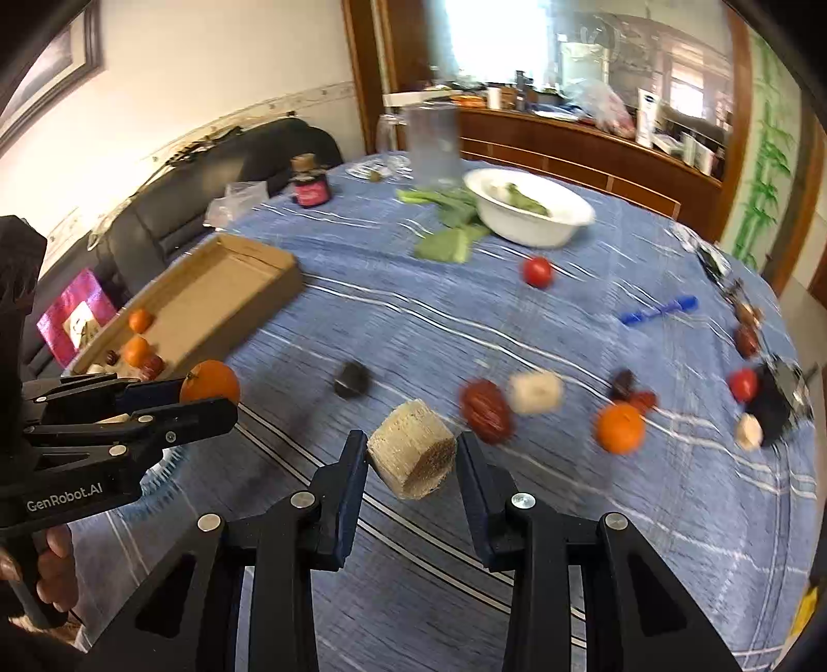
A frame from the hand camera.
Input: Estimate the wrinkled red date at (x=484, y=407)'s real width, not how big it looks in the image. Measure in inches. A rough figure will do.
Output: approx. 1 in
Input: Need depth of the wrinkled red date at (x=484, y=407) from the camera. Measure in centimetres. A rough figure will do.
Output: approx. 18 cm
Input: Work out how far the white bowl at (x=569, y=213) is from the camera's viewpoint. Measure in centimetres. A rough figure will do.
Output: approx. 31 cm
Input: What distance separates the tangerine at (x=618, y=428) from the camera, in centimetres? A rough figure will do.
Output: approx. 16 cm
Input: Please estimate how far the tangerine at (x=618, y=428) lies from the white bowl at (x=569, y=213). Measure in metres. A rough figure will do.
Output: approx. 0.27 m
